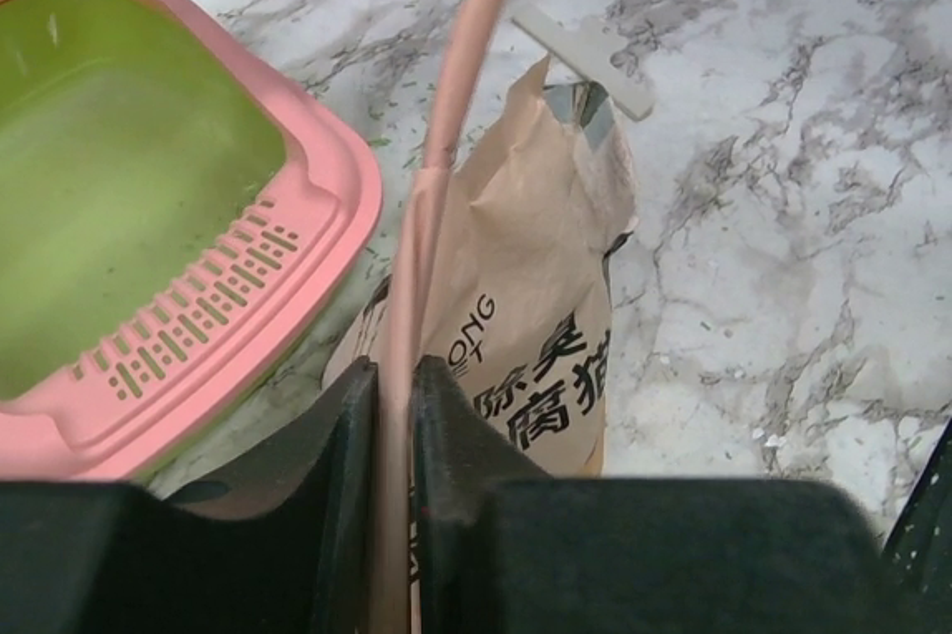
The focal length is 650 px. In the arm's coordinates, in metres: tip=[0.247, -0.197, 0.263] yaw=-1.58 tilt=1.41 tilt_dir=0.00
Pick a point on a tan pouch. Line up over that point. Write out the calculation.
Tan pouch: pixel (528, 297)
Spot straight below the gripper: (428, 547)
Error right in the image ≈ 0.037 m
Error up in the image ≈ 0.034 m
Image right, in the arm's axes = (cos(yaw), sin(yaw)) = (cos(-1.58), sin(-1.58)) = (-0.009, -1.000)
Image up, in the arm's axes = (-sin(yaw), cos(yaw)) = (1.000, -0.009)
Move = error right * image right + error up * image up = 0.037 * (-0.009, -1.000) + 0.034 * (1.000, -0.009) = (0.034, -0.037) m
Goal = tip + move = (0.247, -0.197) + (0.034, -0.037) = (0.281, -0.234) m
Distance to move = sqrt(0.034^2 + (-0.037)^2) = 0.050 m
Lined up to begin with (within 0.02 m)? 0.050 >= 0.02, so no
